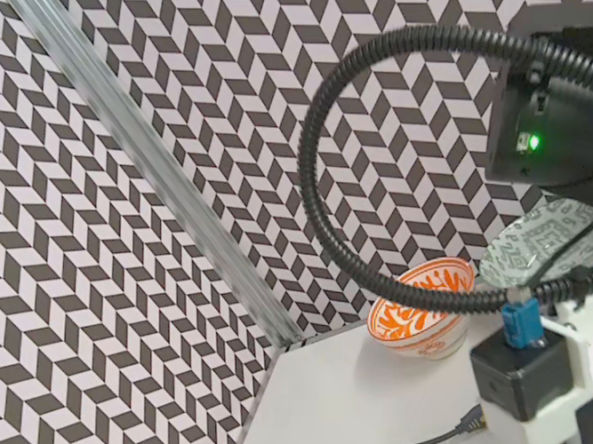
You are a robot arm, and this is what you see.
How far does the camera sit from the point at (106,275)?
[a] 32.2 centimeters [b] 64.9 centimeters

b

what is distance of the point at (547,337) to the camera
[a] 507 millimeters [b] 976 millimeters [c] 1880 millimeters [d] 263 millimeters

d

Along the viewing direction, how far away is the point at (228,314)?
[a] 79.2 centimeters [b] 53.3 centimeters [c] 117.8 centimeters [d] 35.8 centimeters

a

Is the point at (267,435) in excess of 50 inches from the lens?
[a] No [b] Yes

a

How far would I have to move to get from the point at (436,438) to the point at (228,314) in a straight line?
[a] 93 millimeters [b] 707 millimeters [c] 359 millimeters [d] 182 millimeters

c

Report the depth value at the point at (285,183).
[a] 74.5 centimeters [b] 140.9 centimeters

a

